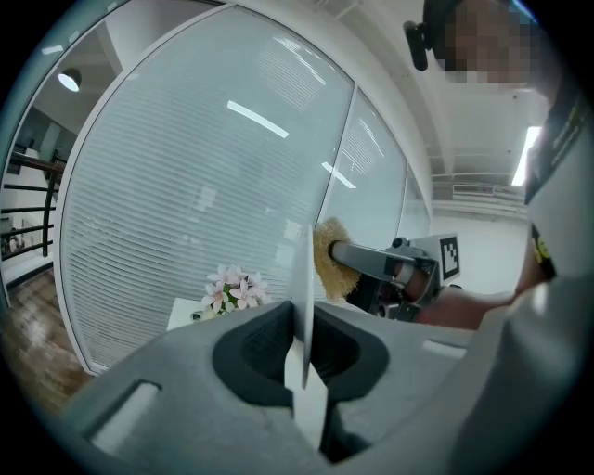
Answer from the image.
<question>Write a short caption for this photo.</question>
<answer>Gripper view beside a frosted glass partition</answer>
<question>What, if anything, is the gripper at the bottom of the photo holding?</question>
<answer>It seems to be holding a thin, flat, pale object seen edge-on.</answer>
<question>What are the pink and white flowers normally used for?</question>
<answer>They are normally used as decoration to brighten up a room.</answer>
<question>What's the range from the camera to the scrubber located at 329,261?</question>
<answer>About 17 cm</answer>
